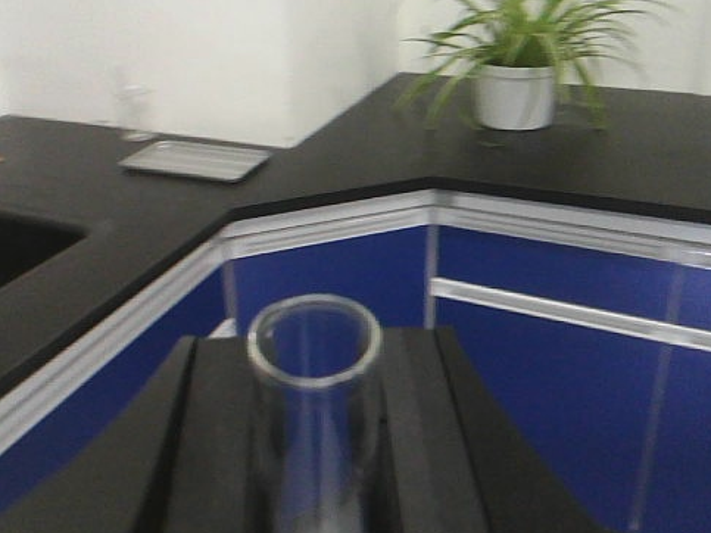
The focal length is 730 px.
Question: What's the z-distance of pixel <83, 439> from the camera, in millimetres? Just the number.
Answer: 877

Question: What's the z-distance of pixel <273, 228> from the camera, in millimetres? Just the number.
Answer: 1152

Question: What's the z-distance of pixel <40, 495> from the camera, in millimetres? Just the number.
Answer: 77

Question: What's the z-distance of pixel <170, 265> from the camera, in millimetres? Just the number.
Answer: 954

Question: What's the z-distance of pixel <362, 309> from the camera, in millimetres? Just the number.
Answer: 103

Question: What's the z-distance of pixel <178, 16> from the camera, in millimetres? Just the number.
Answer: 1280

